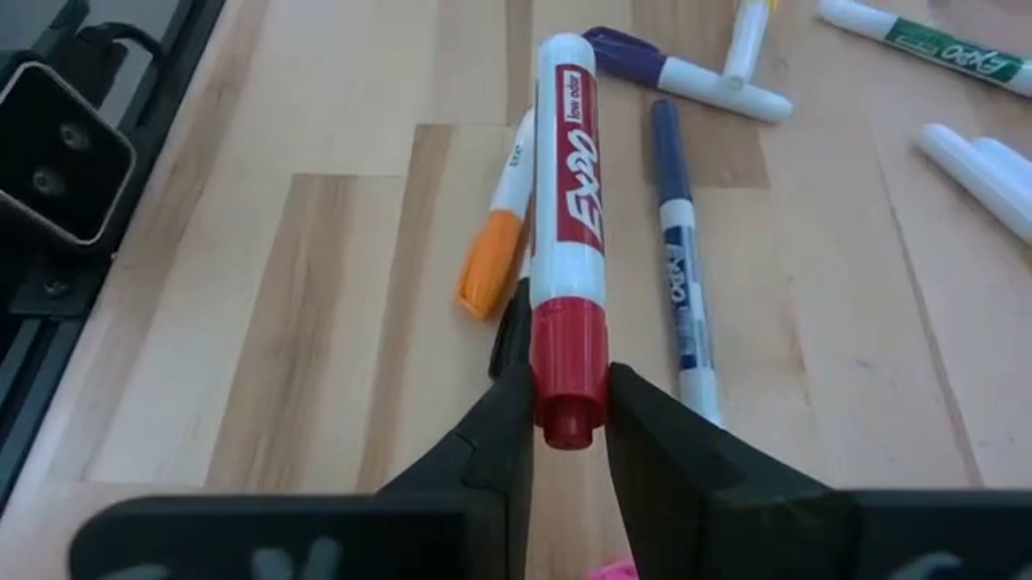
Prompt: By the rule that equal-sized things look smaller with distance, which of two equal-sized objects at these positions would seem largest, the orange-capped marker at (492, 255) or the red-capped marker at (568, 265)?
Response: the red-capped marker

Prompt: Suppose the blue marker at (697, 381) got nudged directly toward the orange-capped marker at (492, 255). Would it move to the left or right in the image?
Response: left

